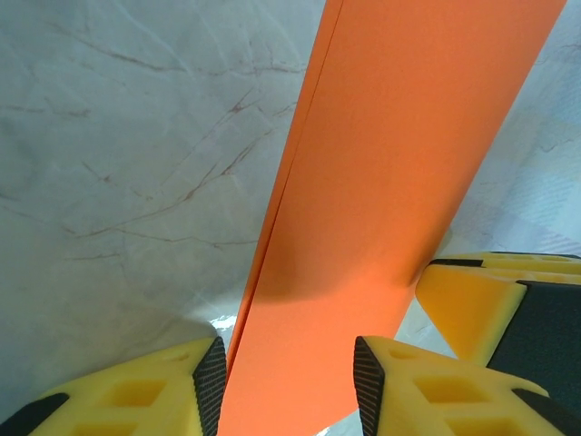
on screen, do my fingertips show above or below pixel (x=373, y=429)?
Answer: In the picture, the fingertips are above pixel (x=373, y=429).
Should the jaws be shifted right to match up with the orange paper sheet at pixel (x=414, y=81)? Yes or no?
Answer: yes
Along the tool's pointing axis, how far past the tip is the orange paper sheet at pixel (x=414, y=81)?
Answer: That'd be 1.2 in.
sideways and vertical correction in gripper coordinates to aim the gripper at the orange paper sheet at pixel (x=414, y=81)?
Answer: It's 1.3 in to the right and 2.5 in up in the gripper's frame.
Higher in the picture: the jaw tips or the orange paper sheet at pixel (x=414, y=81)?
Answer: The orange paper sheet at pixel (x=414, y=81) is higher in the picture.
